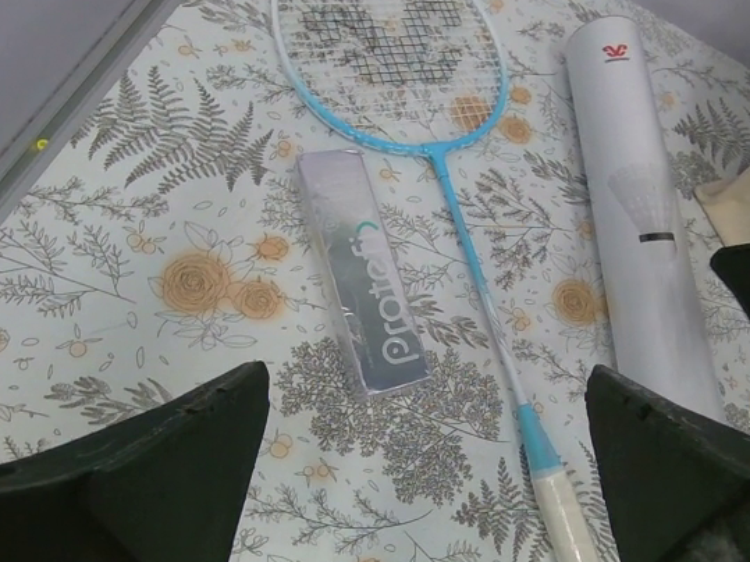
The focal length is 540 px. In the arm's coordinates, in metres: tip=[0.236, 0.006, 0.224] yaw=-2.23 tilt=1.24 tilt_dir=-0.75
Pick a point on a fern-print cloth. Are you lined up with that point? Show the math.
Fern-print cloth: pixel (152, 267)
Spot straight below the gripper: (334, 452)
Error right in the picture ≈ -0.126 m
Error up in the picture ≈ 0.111 m
Picture right, in the arm's axes = (cos(yaw), sin(yaw)) = (cos(-2.23), sin(-2.23)) = (-0.612, -0.790)
Picture up, in the arm's axes = (-sin(yaw), cos(yaw)) = (0.790, -0.612)
Move = error right × picture right + error up × picture up = -0.126 × (-0.612, -0.790) + 0.111 × (0.790, -0.612) = (0.165, 0.032) m
New position = tip + move = (0.236, 0.006) + (0.165, 0.032) = (0.401, 0.038) m
Length of the move = √(0.165² + 0.032²) = 0.168 m
Lined up (within 0.02 m)? 0.168 ≥ 0.02, so no
